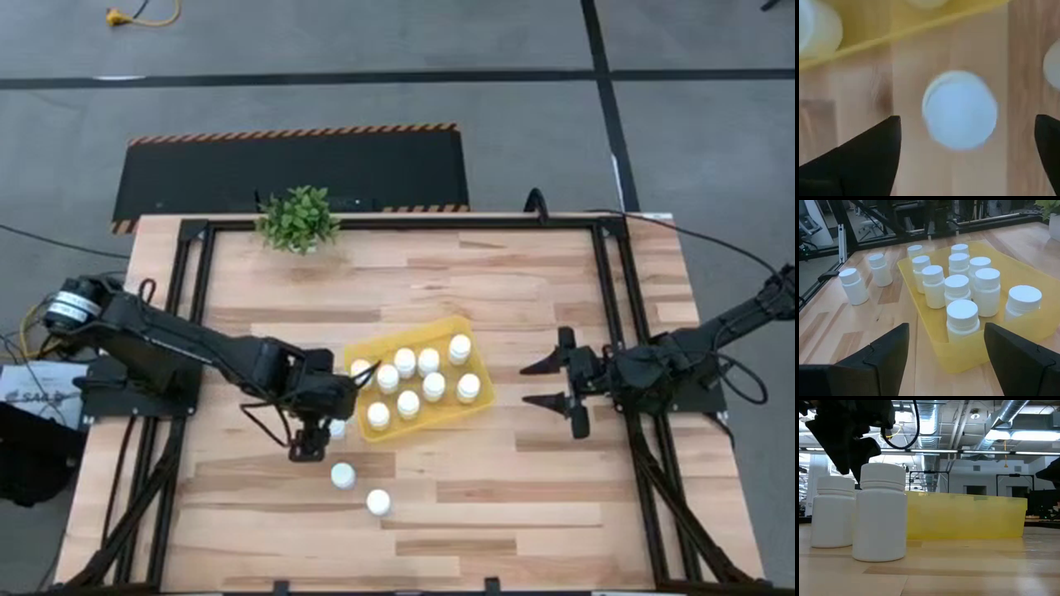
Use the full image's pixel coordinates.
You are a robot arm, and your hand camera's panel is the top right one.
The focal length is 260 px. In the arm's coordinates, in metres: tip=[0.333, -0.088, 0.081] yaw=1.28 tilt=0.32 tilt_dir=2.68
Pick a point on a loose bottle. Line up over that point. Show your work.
Loose bottle: at (960, 109)
Where the gripper would land: (965, 120)
Gap right in the image ≈ -0.003 m
Gap up in the image ≈ 0.005 m
Image right, in the arm's axes = (cos(yaw), sin(yaw)) = (cos(1.28), sin(1.28)) = (0.287, 0.958)
Image up, in the arm's axes = (-sin(yaw), cos(yaw)) = (-0.958, 0.287)
Move = gap right × image right + gap up × image up = -0.003 × (0.287, 0.958) + 0.005 × (-0.958, 0.287) = (-0.006, -0.001) m
Goal = tip + move = (0.333, -0.088) + (-0.006, -0.001) = (0.327, -0.089) m
Distance to move = √((-0.006)² + (-0.001)²) = 0.006 m
Already lined up (within 0.02 m)? 0.006 < 0.02, so yes
